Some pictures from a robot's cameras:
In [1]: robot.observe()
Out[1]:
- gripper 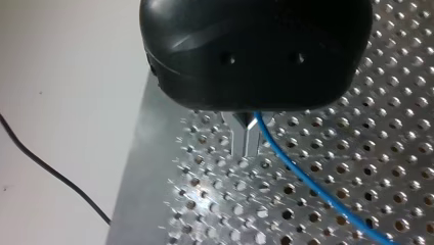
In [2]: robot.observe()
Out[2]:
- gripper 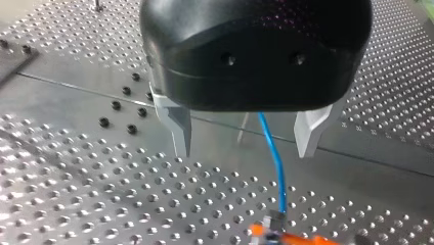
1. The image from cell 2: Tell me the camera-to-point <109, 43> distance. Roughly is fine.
Approximately 449 mm.
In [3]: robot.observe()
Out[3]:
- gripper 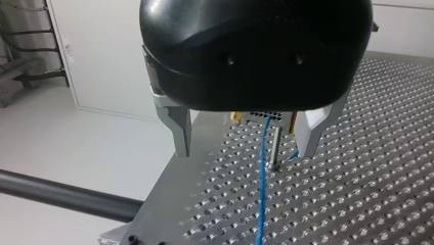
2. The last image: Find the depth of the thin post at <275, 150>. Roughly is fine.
I'd say 390 mm.
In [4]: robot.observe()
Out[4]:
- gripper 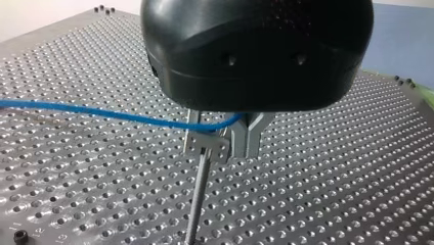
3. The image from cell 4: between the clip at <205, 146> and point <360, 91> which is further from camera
Point <360, 91> is further.
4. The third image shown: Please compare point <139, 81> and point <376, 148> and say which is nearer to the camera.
Point <376, 148> is in front.
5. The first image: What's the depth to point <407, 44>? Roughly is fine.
Point <407, 44> sits about 273 mm away.
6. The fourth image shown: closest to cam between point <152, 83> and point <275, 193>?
That would be point <275, 193>.
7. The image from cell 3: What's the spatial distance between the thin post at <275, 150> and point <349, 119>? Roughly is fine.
About 191 mm.
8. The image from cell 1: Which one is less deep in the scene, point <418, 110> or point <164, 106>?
Closer: point <418, 110>
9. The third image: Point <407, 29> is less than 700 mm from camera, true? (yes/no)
no
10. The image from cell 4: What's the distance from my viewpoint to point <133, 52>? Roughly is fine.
607 mm from the camera.
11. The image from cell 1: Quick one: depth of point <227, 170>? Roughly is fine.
Close to 268 mm.
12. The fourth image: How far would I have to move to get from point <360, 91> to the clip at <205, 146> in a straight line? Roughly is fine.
Best guess: 549 mm.
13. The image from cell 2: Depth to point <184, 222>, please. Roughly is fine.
Roughly 268 mm.
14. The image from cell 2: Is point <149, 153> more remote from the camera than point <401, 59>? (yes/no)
no
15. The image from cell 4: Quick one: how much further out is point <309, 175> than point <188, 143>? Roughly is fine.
Depth difference is 180 mm.
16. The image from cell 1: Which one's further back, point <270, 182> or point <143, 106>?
My answer is point <143, 106>.
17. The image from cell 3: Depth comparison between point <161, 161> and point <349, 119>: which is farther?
It's point <161, 161>.
